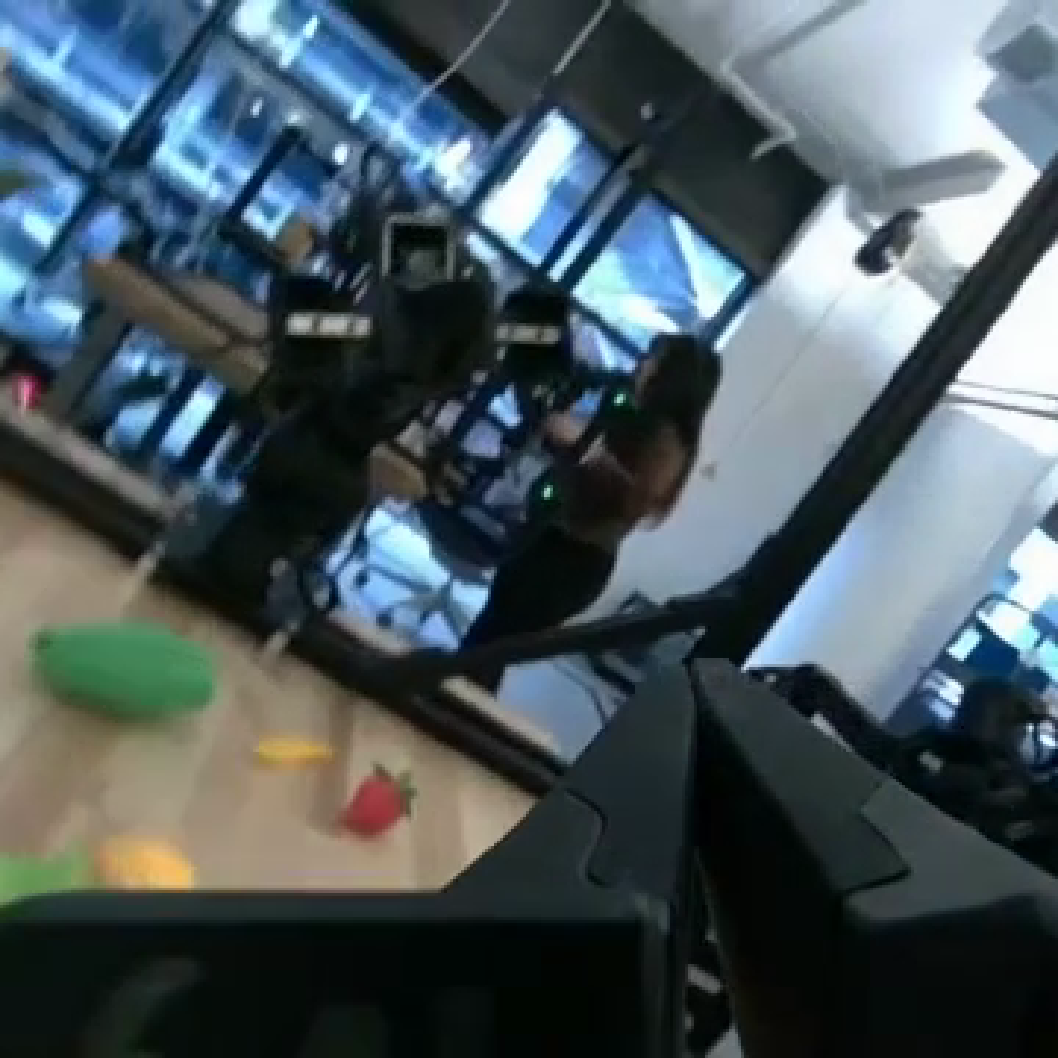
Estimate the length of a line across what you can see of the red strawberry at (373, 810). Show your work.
Real size ≈ 4.3 cm
Endpoints: (353, 831), (407, 777)
Size in pixels = √((407 − 353)² + (831 − 777)²) = 76 px
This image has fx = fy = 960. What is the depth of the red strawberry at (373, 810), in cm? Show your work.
Distance from the camera = focal length × real size / size in pixels = 960 × 4.3 / 76 = 54.3 cm
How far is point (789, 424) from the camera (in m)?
5.32
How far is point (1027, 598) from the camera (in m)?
5.24
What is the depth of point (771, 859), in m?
0.07
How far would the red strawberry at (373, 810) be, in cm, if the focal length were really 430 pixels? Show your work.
Distance from the camera = focal length × real size / size in pixels = 430 × 4.3 / 76 = 24.3 cm
